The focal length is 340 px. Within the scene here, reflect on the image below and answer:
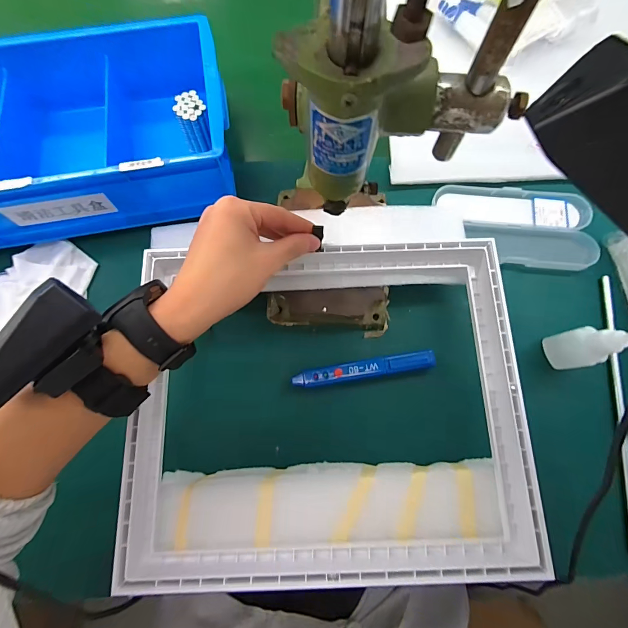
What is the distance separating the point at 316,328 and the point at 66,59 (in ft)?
1.358

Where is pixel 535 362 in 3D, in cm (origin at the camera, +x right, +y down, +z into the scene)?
(24.0, 5.3, 37.2)

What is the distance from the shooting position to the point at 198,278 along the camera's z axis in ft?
0.762

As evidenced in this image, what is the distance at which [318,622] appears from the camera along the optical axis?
39.0 centimetres

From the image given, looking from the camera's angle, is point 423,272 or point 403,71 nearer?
point 403,71

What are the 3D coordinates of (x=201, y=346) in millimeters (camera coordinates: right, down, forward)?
(-116, 34, 354)

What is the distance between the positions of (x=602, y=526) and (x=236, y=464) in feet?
1.172

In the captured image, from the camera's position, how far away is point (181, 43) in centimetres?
39.2

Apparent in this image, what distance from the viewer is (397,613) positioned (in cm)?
41.4

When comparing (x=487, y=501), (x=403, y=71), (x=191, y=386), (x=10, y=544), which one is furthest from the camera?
(x=191, y=386)

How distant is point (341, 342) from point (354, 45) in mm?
264

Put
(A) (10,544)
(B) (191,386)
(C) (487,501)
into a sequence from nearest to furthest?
(A) (10,544) → (C) (487,501) → (B) (191,386)

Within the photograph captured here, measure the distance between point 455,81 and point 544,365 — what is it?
0.998ft

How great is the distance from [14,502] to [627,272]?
559 mm

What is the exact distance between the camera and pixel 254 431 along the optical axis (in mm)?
344

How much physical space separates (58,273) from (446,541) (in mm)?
453

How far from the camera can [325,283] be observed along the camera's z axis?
33.6 centimetres

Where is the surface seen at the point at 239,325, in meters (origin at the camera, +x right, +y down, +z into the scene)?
(-0.079, 0.012, 0.363)

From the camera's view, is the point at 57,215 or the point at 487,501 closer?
the point at 487,501

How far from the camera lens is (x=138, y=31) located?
375 millimetres

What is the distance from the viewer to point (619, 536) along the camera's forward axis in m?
0.320

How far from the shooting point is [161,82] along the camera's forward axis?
41.3 centimetres
